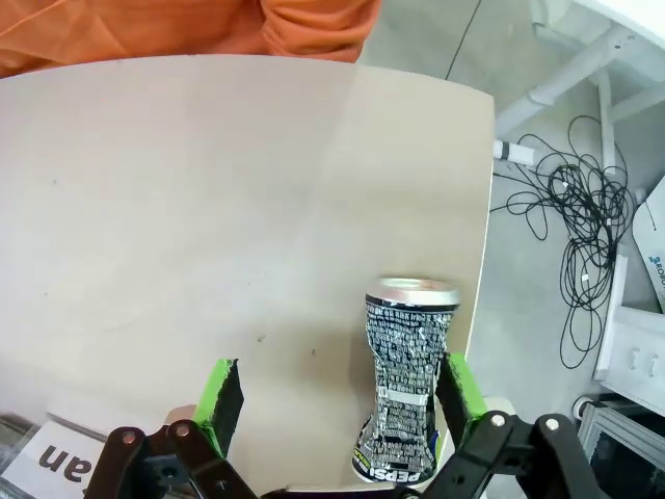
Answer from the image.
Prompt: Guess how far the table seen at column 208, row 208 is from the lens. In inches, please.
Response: 8.8 inches

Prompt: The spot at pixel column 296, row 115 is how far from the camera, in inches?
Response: 8.8 inches

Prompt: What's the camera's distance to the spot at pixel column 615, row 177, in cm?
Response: 108.2 centimeters

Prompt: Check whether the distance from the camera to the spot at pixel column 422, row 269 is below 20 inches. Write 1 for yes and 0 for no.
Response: 1

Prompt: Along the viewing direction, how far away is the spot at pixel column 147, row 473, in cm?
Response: 8.2 centimeters

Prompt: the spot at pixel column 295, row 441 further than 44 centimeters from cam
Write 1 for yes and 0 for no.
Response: 0

